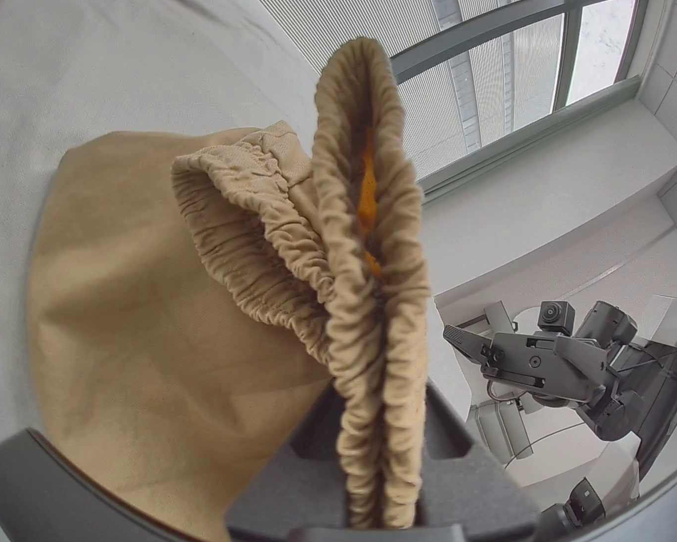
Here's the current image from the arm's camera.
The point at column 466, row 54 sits 0.96 m from the camera.
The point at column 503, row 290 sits 2.10 m from the camera.
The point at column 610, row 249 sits 1.64 m from the camera.
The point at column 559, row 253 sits 1.88 m from the camera.
